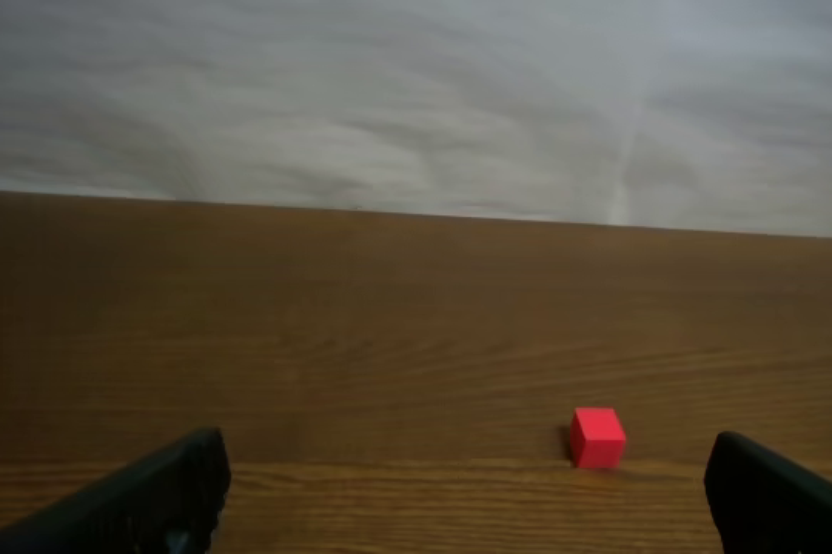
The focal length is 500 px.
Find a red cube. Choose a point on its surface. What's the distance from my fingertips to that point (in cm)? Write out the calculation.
Where the fingertips would meet: at (463, 462), depth ≈ 9.7 cm
Red cube: at (597, 428), depth ≈ 31.0 cm
Ahead = object depth - fingertip depth = 31.0 - 9.7 = 21.3 cm
Right of the fingertips ≈ 8.4 cm
Down from the fingertips ≈ 5.8 cm
Straight-line distance = sqrt(ahead^2 + right^2 + down^2) = sqrt(21.3^2 + 8.4^2 + 5.8^2) = 23.6 cm
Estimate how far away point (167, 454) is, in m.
0.083
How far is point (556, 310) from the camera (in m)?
0.469
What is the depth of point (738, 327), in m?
0.472
